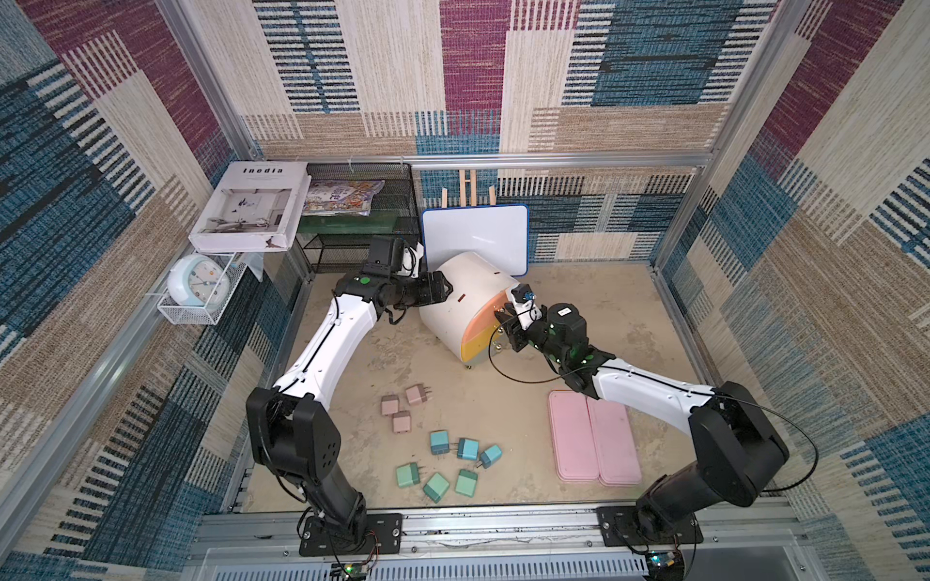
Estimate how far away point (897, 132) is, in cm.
56.1
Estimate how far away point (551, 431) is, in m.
0.873
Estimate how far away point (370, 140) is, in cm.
92.4
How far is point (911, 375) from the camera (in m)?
0.553
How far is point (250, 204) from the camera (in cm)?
76.5
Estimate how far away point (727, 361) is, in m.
0.954
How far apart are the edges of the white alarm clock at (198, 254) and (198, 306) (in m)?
0.094
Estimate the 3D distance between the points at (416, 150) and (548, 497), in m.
0.888
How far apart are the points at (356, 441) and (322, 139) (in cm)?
74.9
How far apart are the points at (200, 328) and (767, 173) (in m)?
1.271
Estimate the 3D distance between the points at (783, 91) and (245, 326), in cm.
133.3
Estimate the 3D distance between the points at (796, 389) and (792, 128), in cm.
53.1
